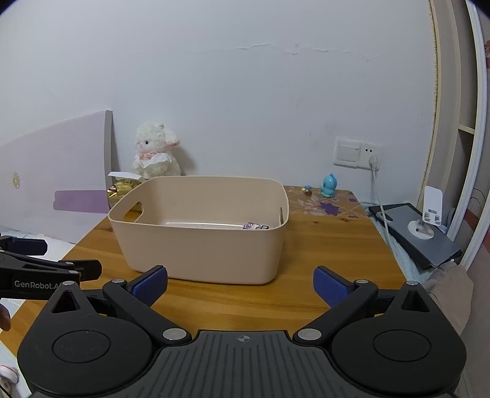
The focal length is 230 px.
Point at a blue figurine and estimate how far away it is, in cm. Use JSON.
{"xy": [329, 185], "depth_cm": 65.5}
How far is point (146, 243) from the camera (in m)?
0.317
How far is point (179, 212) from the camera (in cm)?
51.2
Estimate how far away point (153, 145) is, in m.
0.623
